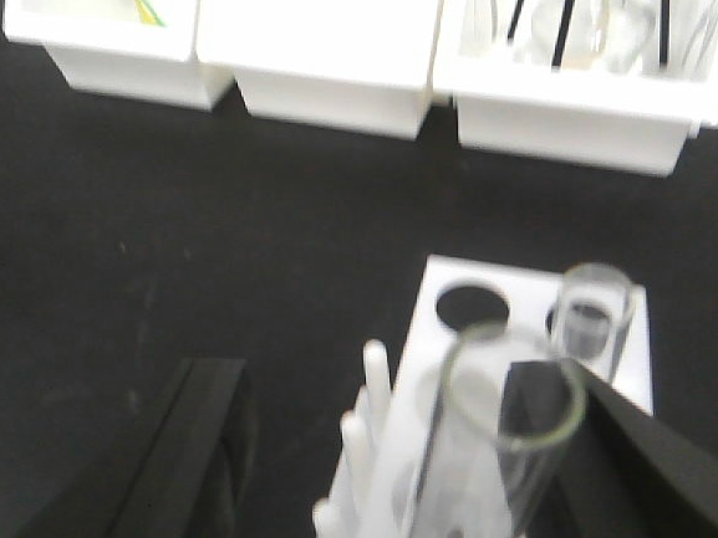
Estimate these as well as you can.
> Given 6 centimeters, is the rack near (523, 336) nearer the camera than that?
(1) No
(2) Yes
1
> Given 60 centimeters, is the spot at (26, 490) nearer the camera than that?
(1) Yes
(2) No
1
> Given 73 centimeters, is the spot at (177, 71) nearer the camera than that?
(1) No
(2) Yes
2
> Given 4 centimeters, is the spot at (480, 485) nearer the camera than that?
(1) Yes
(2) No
2
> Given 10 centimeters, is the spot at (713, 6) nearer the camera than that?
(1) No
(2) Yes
1
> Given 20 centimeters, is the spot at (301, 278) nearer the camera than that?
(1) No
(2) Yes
1
